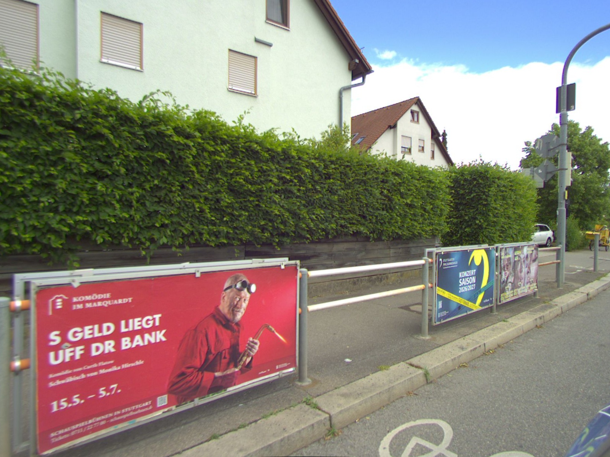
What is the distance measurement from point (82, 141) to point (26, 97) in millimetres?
598

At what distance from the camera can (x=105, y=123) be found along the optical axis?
13.6 feet

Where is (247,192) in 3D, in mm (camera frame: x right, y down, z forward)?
(-843, -510, 5499)

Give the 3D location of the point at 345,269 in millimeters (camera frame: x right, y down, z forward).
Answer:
(816, 793, 7587)

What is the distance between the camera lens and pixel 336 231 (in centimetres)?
703

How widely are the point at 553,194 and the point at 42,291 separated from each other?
27.4 m

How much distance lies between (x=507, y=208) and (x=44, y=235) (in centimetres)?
1170

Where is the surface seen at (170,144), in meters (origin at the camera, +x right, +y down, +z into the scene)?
(-1.68, -1.01, 4.73)

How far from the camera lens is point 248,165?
5.42 metres

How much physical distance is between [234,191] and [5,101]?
2.65 metres

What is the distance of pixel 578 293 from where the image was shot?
308 inches

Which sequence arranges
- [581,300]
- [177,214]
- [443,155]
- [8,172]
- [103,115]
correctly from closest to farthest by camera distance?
[8,172] → [103,115] → [177,214] → [581,300] → [443,155]

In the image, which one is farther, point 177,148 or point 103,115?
point 177,148

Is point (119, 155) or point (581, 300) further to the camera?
point (581, 300)

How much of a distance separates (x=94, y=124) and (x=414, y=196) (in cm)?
633

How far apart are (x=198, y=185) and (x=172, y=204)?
1.51 ft

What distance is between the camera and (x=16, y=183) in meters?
3.74

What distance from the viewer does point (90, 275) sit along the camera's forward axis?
4.50m

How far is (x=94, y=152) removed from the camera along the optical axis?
4.17 meters

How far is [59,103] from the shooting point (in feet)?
13.0

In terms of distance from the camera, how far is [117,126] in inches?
170

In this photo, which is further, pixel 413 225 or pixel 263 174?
pixel 413 225

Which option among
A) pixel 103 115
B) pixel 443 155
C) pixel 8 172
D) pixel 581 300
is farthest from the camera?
pixel 443 155
